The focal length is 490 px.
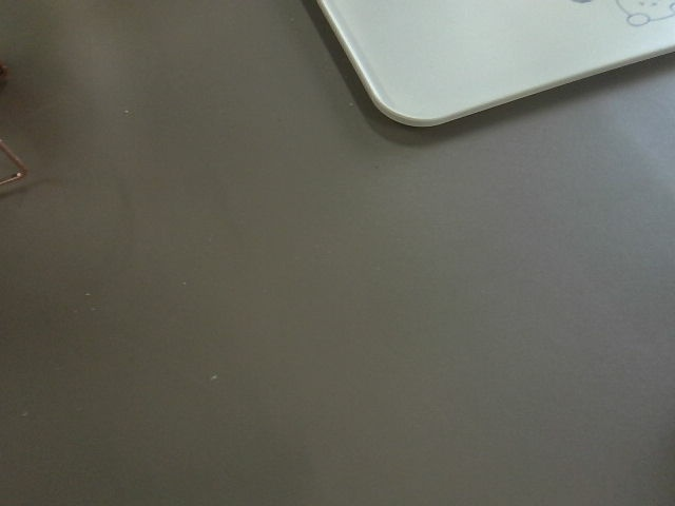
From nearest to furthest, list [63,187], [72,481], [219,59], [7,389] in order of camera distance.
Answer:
[72,481]
[7,389]
[63,187]
[219,59]

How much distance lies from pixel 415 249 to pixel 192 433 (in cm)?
16.5

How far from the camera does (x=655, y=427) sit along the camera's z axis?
25.9 cm

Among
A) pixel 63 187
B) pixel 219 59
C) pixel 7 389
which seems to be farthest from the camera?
pixel 219 59

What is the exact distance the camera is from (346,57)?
362mm

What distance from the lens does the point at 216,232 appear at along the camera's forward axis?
1.020 feet

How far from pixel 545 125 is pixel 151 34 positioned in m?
0.30

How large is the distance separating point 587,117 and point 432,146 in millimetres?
109

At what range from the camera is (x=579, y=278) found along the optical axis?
0.29 meters

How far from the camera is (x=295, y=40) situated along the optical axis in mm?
369

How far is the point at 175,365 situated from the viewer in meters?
0.28

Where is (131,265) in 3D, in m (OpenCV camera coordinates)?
(-0.128, 0.006, 0.304)

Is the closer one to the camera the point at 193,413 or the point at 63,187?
the point at 193,413

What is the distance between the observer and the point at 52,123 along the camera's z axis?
0.34m

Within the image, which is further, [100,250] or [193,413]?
[100,250]

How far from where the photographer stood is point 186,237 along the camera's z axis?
310mm

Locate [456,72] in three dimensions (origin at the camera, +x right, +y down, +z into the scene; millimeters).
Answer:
(83, -130, 347)

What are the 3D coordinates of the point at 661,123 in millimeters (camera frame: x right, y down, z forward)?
(220, -90, 332)

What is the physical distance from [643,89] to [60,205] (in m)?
0.41

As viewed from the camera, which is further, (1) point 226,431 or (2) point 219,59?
(2) point 219,59

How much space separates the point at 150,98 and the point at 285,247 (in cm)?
15.4

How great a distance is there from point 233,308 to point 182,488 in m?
0.10

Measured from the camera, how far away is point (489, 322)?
0.28 metres
